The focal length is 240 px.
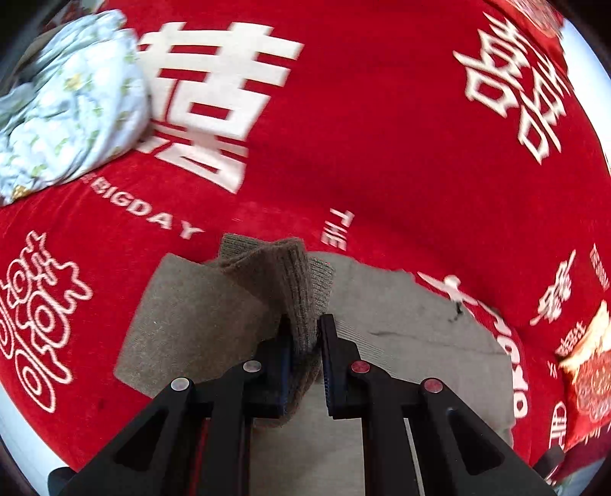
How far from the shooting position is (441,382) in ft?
0.209

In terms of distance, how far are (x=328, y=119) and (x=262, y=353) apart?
30.5cm

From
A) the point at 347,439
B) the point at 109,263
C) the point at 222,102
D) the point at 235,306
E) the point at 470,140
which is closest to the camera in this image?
the point at 235,306

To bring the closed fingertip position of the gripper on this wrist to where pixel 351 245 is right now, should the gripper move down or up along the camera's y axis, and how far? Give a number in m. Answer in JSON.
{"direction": "up", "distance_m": 0.059}

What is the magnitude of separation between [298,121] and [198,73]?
0.665 feet

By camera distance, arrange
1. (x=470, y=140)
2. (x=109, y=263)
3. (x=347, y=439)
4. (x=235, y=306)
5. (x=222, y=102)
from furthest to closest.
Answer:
(x=222, y=102), (x=470, y=140), (x=109, y=263), (x=347, y=439), (x=235, y=306)

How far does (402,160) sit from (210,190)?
28.6 centimetres

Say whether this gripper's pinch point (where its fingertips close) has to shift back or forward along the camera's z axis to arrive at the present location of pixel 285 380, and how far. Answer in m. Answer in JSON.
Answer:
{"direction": "back", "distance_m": 0.055}

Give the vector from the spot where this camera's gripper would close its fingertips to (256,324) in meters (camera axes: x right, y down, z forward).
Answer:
(-0.028, 0.000, -0.006)

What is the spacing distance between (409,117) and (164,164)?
1.259 feet

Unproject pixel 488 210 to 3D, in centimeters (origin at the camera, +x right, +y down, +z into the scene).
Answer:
(27.8, -7.8, 27.8)

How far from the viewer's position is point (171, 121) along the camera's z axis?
30.5 centimetres

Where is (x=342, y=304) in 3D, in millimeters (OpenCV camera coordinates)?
(39, 49, 259)

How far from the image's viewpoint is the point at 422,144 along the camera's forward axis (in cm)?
26.5

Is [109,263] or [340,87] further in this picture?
[340,87]

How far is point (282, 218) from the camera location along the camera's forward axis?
0.354 metres

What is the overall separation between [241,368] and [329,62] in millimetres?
372

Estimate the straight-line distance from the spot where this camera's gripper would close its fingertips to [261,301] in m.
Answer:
0.029

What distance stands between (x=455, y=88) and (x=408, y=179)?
0.169 meters

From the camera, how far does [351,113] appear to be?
0.273m

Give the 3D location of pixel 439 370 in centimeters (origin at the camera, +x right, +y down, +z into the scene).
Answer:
(17.1, 14.2, 24.7)

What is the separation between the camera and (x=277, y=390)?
0.071 m

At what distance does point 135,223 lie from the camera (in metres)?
0.235

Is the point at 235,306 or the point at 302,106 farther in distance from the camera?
the point at 302,106

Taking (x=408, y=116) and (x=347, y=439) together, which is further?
(x=408, y=116)

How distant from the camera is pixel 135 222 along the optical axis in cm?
23.6

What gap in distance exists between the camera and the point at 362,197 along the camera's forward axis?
12.86 inches
